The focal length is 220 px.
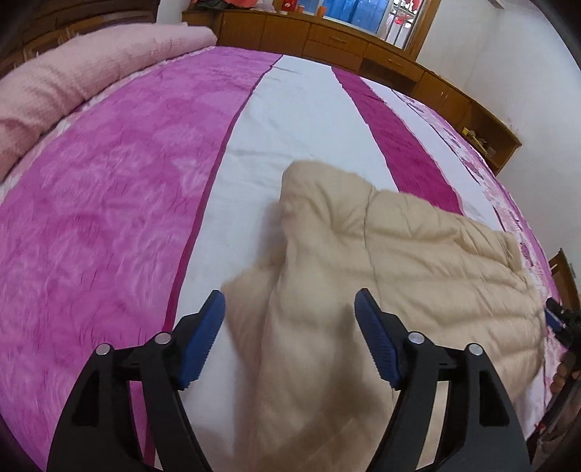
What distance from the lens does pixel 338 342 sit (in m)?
0.118

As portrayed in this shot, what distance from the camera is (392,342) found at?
72 millimetres

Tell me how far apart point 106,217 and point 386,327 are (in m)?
0.273

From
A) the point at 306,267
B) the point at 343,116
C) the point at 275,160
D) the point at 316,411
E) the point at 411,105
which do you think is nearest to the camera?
the point at 316,411

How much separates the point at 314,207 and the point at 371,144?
320mm

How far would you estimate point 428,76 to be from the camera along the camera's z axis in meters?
1.371

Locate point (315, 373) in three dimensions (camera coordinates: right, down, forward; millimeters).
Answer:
(15, 75, 107)

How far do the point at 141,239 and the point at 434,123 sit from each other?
3.752 ft

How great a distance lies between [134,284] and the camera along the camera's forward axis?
161 millimetres

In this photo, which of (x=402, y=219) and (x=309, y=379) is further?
(x=402, y=219)

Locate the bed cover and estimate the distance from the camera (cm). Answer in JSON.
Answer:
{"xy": [108, 225], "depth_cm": 18.5}

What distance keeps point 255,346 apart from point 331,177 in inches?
6.09

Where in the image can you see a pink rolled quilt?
(73, 80)

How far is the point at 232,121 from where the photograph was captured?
34.2cm

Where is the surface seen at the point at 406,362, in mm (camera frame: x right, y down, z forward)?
(42, 44, 62)

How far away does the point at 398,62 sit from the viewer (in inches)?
54.05

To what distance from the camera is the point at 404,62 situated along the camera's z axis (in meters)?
1.365

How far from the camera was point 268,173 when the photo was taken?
0.282 m

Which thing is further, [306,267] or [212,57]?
[212,57]
